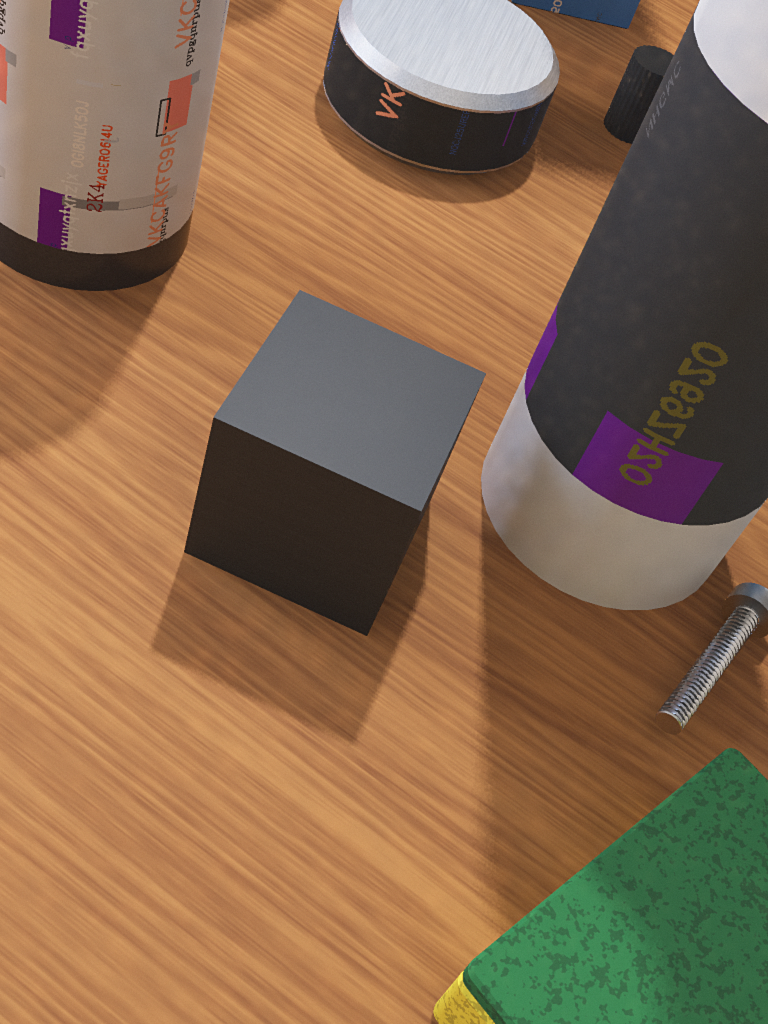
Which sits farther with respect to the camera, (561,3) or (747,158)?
(561,3)

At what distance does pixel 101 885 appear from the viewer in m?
0.284

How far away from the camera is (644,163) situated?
293 mm

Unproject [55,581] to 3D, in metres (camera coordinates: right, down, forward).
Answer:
(-0.083, 0.018, 0.329)

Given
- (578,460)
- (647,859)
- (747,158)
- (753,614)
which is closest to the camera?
(747,158)

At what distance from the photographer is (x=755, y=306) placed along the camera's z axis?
285 millimetres

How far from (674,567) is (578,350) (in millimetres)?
71

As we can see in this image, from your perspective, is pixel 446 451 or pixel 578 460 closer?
pixel 446 451

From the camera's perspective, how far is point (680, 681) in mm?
350

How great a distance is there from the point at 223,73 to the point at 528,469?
0.223 m

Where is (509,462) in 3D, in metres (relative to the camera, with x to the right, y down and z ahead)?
(0.035, -0.014, 0.365)

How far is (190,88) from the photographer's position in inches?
14.08

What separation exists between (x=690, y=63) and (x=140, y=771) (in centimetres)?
19.9

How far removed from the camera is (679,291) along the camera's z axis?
292mm

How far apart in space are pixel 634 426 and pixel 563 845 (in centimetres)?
10.4

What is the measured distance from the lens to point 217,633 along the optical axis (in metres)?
0.332

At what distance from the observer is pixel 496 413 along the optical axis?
0.408 m
